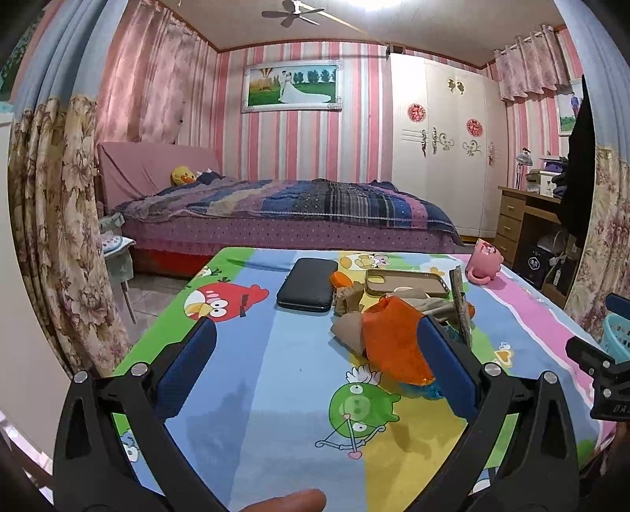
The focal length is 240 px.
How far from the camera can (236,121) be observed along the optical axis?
2831 millimetres

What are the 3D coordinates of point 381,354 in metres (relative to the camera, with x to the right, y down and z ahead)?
(0.061, 0.095, 0.203)

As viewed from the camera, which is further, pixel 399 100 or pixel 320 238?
pixel 399 100

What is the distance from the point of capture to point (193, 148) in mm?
2453

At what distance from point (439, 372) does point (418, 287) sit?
33.6 centimetres

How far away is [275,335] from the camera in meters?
0.28

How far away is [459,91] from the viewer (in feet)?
6.51

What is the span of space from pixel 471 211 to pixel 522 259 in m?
0.97

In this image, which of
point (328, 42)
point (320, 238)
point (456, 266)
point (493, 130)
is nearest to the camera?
point (456, 266)

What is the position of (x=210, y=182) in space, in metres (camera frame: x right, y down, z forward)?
(-1.146, -0.746, 2.411)

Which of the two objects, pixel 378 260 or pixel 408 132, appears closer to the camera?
pixel 378 260

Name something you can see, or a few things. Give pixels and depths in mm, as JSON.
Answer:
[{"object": "bright cartoon-print cloth", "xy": [252, 354], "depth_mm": 247}, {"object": "crumpled orange plastic wrapper", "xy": [393, 342], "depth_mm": 198}]

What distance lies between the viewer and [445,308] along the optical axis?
21.6cm

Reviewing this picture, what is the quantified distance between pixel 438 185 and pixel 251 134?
2.40 meters

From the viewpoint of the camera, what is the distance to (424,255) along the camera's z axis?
53.7 centimetres

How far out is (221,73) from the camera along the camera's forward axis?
8.495 feet

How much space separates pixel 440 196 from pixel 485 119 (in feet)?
3.94

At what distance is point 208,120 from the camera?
276.2 centimetres
